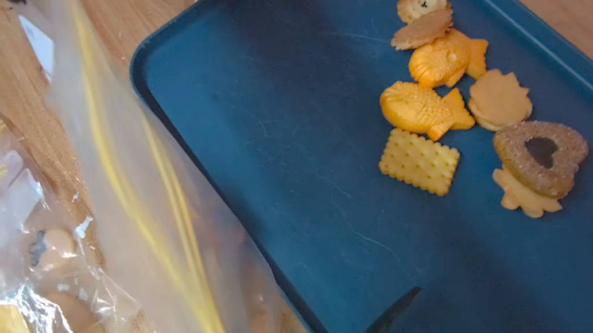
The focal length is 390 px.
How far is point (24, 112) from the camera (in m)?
0.31
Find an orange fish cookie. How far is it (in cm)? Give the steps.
Location: (422, 112)
Endpoints: (381, 106), (473, 118)
Apparent span = √((473 − 381)² + (118 − 106)²) = 93 px
Actual span ≈ 6.5 cm
Depth = focal length × actual span ÷ apparent span = 390 × 6.5 ÷ 93 = 27.3 cm
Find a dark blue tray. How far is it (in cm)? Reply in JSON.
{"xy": [564, 310], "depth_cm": 23.9}
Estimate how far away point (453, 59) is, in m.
0.28
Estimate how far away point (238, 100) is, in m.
0.30
